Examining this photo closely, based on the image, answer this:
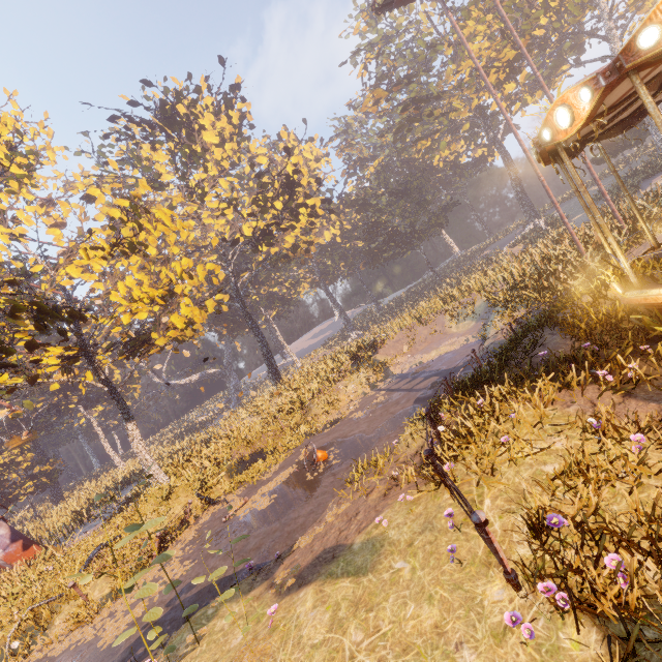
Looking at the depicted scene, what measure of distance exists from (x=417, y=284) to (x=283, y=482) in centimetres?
5346

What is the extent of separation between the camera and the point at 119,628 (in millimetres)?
8344

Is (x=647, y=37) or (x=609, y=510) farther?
(x=647, y=37)

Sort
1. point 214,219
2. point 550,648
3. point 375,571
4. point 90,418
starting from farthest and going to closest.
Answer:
point 90,418, point 214,219, point 375,571, point 550,648

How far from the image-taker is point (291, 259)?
39688 millimetres

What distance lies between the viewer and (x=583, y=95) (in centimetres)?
513

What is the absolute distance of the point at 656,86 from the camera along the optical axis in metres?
7.05

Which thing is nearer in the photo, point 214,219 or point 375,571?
point 375,571

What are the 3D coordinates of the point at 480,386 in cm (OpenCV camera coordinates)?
(402, 149, 891)

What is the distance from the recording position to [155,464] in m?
16.3

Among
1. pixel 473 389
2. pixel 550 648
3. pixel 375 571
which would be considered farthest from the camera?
pixel 473 389

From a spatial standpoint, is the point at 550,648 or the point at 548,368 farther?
the point at 548,368

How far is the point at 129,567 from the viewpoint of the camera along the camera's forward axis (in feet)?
37.1

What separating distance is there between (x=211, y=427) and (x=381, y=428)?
91.2 ft

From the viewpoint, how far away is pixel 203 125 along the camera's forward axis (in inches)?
1121

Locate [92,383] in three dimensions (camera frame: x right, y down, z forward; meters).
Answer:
(-11.21, 2.46, 15.56)

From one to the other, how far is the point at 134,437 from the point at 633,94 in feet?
66.6

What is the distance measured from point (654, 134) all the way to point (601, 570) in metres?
44.3

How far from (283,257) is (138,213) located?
22.3 m

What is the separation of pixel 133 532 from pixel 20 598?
13.9m

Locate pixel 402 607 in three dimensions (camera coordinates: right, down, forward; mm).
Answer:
(892, 3432, 4105)

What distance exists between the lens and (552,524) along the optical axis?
3.71 meters

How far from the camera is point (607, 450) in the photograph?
169 inches
